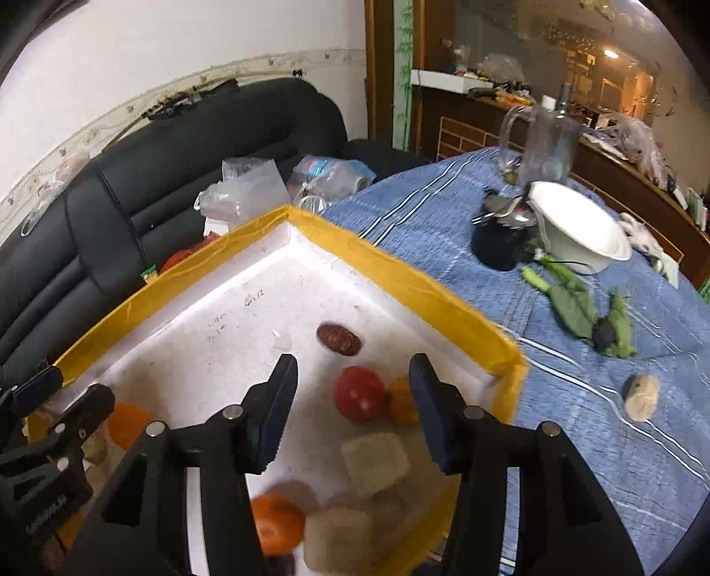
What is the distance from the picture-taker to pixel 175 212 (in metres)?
0.614

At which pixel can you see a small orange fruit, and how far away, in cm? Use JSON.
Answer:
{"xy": [401, 401], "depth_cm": 12.8}

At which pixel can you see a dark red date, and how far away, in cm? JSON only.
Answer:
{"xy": [338, 339], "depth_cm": 16.6}

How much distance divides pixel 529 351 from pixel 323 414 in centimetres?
14.7

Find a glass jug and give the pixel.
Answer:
(546, 142)

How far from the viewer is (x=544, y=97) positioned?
0.446 m

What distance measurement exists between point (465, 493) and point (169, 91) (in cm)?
106.7

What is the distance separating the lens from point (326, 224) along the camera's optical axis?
0.192 m

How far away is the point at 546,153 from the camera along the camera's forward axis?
0.811 feet

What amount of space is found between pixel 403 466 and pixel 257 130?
34.94 inches

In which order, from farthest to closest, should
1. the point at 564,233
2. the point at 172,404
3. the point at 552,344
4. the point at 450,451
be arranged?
1. the point at 564,233
2. the point at 552,344
3. the point at 172,404
4. the point at 450,451

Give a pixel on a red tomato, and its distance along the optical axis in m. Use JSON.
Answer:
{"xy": [359, 394], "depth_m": 0.127}

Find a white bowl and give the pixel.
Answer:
[577,231]

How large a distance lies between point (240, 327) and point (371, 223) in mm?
153

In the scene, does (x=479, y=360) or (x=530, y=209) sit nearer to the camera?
(x=479, y=360)

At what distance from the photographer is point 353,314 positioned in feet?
0.607

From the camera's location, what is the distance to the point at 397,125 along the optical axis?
103.1 cm

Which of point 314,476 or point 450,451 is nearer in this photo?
point 450,451

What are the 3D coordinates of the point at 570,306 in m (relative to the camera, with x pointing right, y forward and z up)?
(0.176, 0.168, -0.011)

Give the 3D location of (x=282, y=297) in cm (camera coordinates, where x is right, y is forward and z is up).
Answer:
(-4.9, 19.3, -0.4)

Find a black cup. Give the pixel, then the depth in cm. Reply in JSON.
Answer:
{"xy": [498, 244], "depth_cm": 20.0}

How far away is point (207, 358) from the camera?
0.158 m

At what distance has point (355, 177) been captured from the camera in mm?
701
